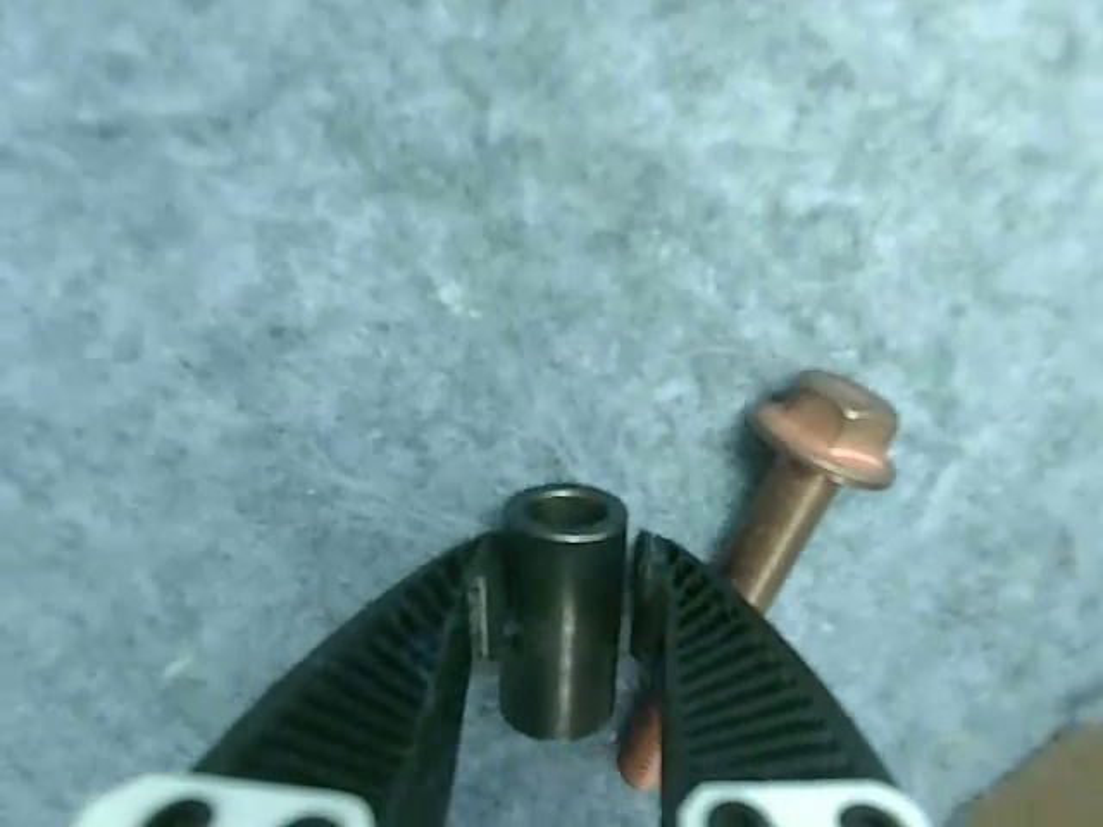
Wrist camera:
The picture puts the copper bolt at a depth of 10.6 centimetres.
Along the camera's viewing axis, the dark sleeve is 10.7 centimetres out.
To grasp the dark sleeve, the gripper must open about 1.7 centimetres.
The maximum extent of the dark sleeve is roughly 3.8 centimetres.
